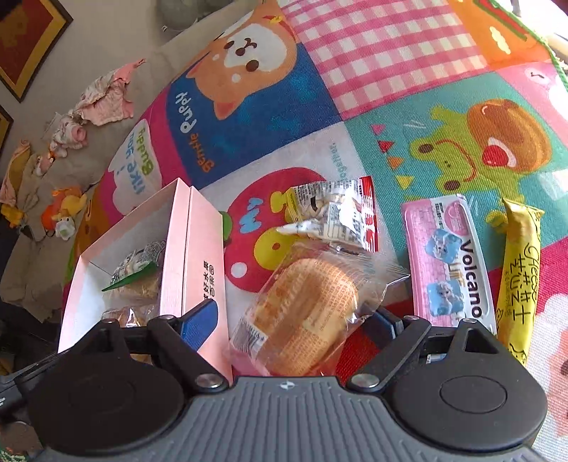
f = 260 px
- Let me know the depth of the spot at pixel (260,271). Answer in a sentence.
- Along the camera's viewing axis, the spot at pixel (260,271) is 214mm out.
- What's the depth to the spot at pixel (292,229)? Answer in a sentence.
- In camera coordinates, the spot at pixel (292,229) has a depth of 188mm.
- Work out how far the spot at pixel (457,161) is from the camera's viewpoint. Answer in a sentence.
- The distance from the camera to the spot at pixel (457,161) is 178mm.
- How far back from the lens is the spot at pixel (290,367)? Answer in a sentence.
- Along the camera's viewing axis, the spot at pixel (290,367) is 131mm out.
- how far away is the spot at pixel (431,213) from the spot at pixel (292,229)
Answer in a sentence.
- From the spot at pixel (292,229) to the spot at pixel (431,213) it is 96mm.
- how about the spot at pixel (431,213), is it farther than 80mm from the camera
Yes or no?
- Yes
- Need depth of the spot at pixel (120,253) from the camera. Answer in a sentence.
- As far as I can tell, the spot at pixel (120,253) is 279mm from the camera.
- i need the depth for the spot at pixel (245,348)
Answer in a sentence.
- As far as I can tell, the spot at pixel (245,348) is 145mm from the camera.
